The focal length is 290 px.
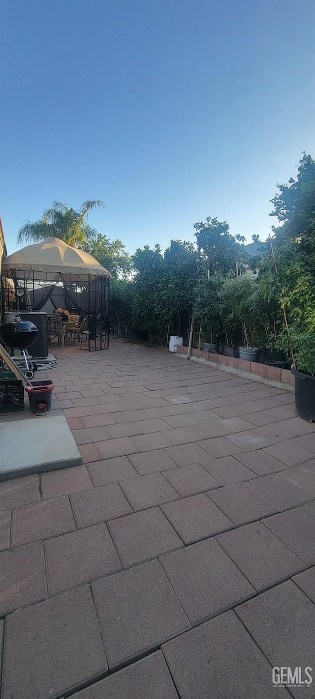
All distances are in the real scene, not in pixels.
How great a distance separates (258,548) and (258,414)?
5.91ft

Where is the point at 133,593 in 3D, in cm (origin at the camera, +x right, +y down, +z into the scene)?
(-9, 91, 110)

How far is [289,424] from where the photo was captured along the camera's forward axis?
108 inches

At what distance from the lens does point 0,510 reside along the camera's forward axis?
153cm

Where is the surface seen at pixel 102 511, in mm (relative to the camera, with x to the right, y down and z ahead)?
(-287, 851, 1535)

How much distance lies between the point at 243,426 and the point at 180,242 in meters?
5.03

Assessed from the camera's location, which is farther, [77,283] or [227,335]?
[77,283]

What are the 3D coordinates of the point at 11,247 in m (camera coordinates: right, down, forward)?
(-6.61, -4.63, 13.25)

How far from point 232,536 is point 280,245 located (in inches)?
129

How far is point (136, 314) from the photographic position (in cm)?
782

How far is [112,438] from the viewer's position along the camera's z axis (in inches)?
95.6

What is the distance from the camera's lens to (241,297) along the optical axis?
4.43 metres

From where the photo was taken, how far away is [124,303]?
30.6 ft

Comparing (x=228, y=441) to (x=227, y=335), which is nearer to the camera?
(x=228, y=441)

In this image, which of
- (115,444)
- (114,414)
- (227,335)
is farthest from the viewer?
(227,335)

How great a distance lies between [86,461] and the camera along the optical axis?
2041mm

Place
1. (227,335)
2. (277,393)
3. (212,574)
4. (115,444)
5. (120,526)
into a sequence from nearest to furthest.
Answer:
(212,574) → (120,526) → (115,444) → (277,393) → (227,335)

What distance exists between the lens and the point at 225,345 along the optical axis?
547 cm

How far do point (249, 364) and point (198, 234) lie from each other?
9.85ft

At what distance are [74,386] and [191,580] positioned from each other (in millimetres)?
3139

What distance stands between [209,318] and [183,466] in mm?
3717

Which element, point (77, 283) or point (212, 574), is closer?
point (212, 574)

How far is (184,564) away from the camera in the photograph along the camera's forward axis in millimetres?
1229
